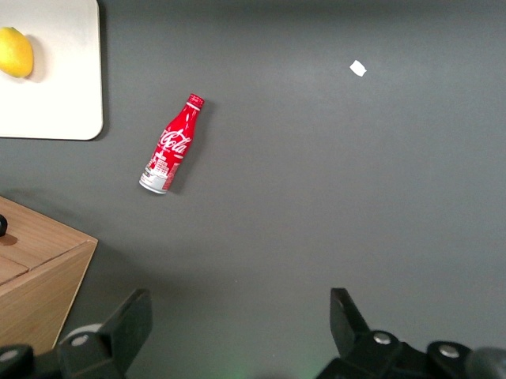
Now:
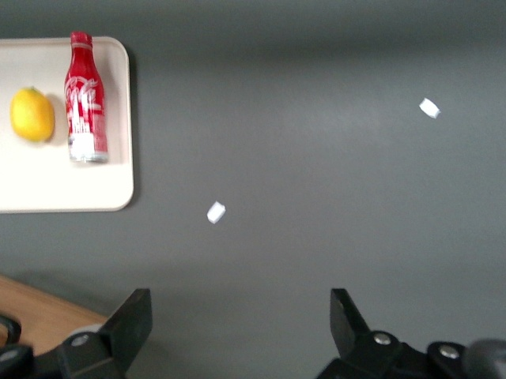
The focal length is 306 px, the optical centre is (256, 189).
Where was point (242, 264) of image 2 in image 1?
[192, 193]
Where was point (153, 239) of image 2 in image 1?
[119, 168]
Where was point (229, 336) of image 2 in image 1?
[180, 251]
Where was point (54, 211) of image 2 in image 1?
[34, 139]
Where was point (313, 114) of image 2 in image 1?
[258, 67]
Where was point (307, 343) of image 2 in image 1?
[244, 260]
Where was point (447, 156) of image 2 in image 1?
[370, 112]
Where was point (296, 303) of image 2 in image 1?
[236, 227]
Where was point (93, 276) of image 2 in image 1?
[69, 196]
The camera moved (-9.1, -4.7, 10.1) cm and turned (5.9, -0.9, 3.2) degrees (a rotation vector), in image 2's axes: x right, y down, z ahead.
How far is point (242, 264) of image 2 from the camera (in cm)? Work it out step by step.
Match in image 1: (192, 193)
Lens distortion: small
Corrected for the turn = (192, 193) rotated by (-5.9, 0.9, -3.2) degrees = (198, 228)
Shift in x = 198 - 242 = -44 px
Pixels from centre = 198 - 256 = -58 px
Depth = (focal length * move right - pixels from centre * move ahead) / shift = (306 * (-9.1) - (-58) * 10.1) / (-44) = (-2784.6 - (-585.8)) / (-44) = -2198.8 / (-44) = 50.0 cm
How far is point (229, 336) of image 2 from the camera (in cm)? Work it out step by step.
Match in image 1: (180, 251)
Lens distortion: small
Corrected for the turn = (180, 251) rotated by (-5.9, 0.9, -3.2) degrees = (188, 288)
Shift in y = 288 - 336 = -48 px
Pixels from centre = 288 - 189 = 99 px
Depth = (focal length * move down - pixels from centre * move ahead) / shift = (306 * (-4.7) - 99 * 10.1) / (-48) = (-1438.2 - 999.9) / (-48) = -2438.1 / (-48) = 50.8 cm
